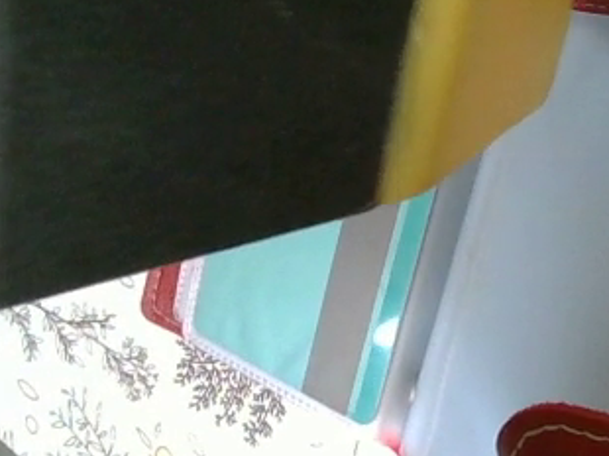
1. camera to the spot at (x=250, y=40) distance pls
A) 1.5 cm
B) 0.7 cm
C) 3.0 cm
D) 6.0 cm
D
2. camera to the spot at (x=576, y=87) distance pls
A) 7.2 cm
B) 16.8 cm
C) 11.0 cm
C
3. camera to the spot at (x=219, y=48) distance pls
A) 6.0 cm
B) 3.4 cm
A
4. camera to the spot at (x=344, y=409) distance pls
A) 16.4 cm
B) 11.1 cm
A
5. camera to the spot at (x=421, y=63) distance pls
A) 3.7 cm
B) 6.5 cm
B
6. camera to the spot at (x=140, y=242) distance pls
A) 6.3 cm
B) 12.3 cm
A
